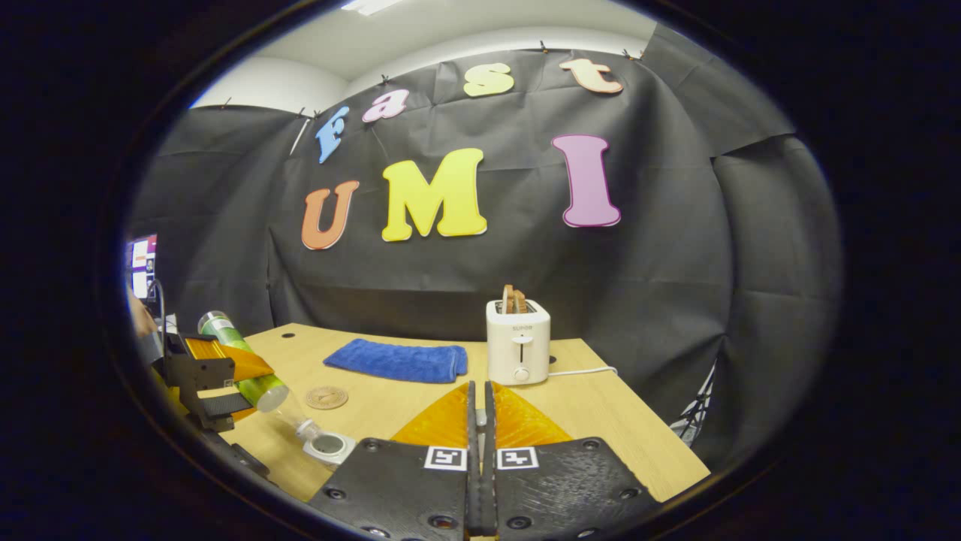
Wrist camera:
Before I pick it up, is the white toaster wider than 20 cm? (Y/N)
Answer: N
